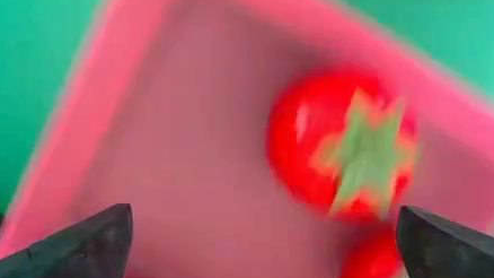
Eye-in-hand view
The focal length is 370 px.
[request] Set the gripper width for the fruit @ 342,129: how wide is it (cm)? Answer in JSON.
[reply] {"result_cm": 6.9}
[request] What's the camera's distance to the fruit @ 342,129 (cm)? Answer in JSON.
[reply] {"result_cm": 16.5}
